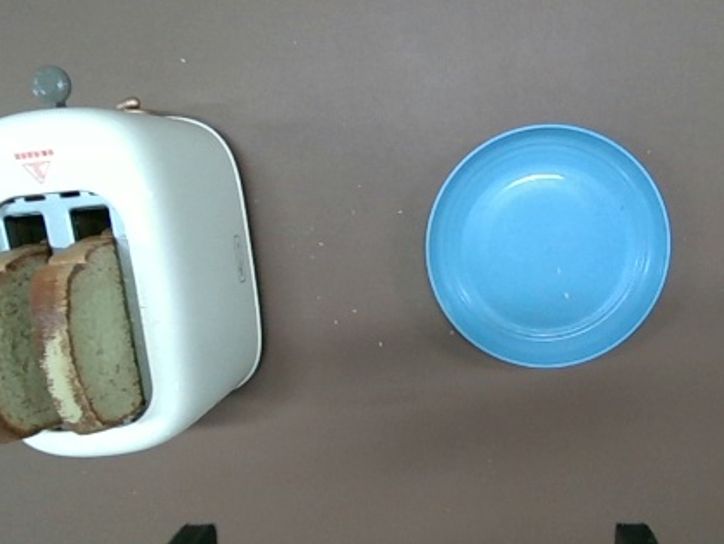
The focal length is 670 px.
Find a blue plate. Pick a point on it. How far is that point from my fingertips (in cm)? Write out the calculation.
Where the fingertips would meet: at (419, 538), depth ≈ 16.4 cm
Blue plate: at (549, 233), depth ≈ 56.1 cm
Forward = object depth - fingertip depth = 56.1 - 16.4 = 39.7 cm
Right of the fingertips ≈ 8.4 cm
Down from the fingertips ≈ -10.5 cm
Distance = √(forward² + right² + down²) = √(39.7² + 8.4² + (-10.5)²) = 41.9 cm
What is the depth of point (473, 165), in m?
0.541
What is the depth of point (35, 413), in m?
0.391
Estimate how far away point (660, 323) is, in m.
0.579
